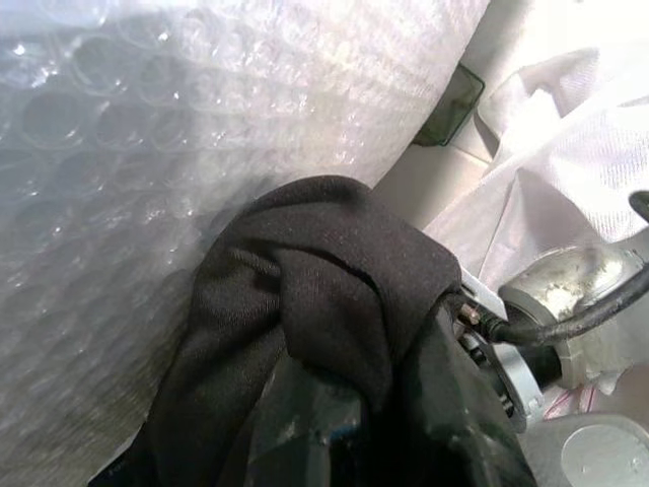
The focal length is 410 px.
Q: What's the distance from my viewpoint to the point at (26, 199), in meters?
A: approximately 0.065 meters
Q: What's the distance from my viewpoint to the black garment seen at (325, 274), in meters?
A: approximately 0.071 meters
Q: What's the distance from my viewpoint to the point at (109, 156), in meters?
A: approximately 0.072 meters
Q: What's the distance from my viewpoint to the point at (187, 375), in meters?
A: approximately 0.101 meters
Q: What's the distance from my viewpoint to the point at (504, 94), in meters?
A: approximately 0.451 meters
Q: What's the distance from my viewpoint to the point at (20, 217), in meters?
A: approximately 0.066 meters
